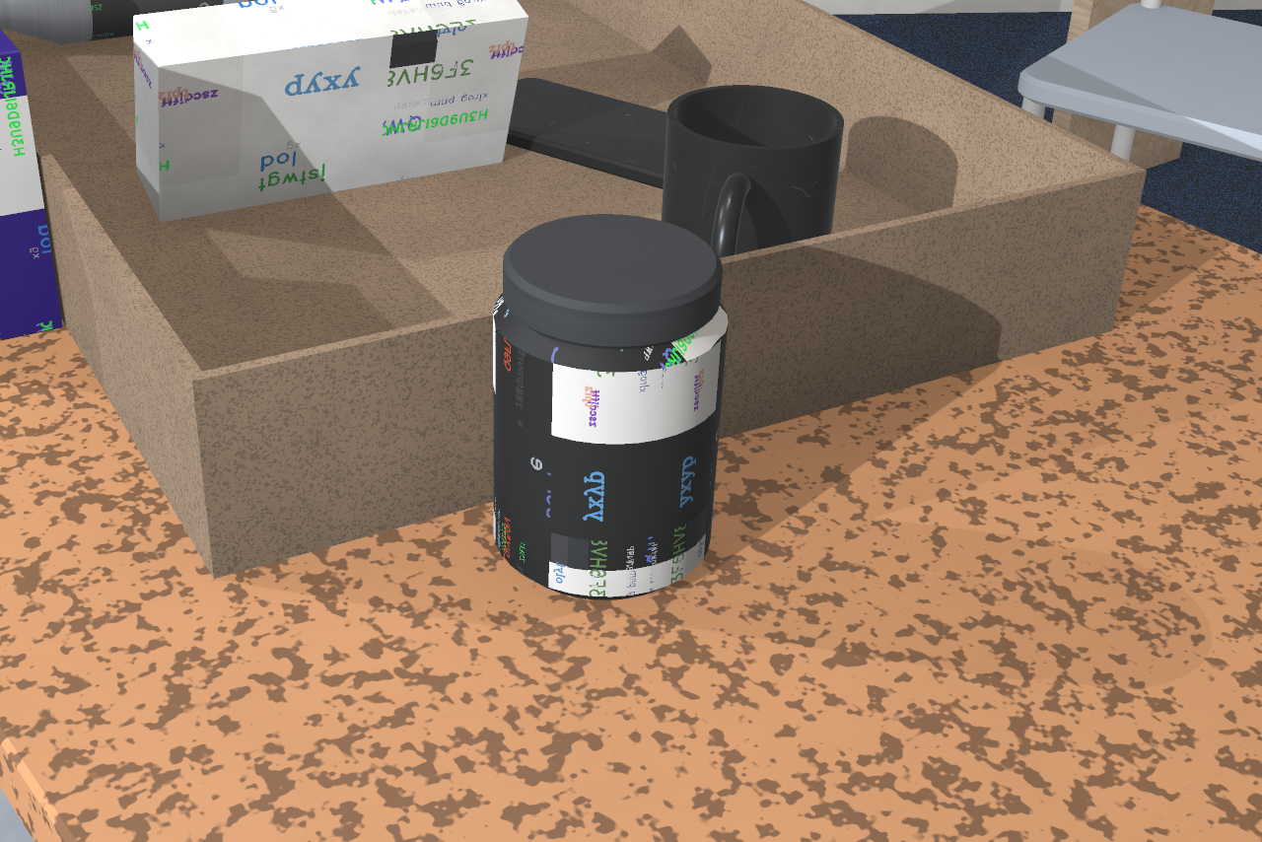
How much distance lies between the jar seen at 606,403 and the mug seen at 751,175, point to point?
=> about 19.9 centimetres
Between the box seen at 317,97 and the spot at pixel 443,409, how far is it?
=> about 25.9 centimetres
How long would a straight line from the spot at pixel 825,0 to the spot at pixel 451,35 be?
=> about 305.5 centimetres
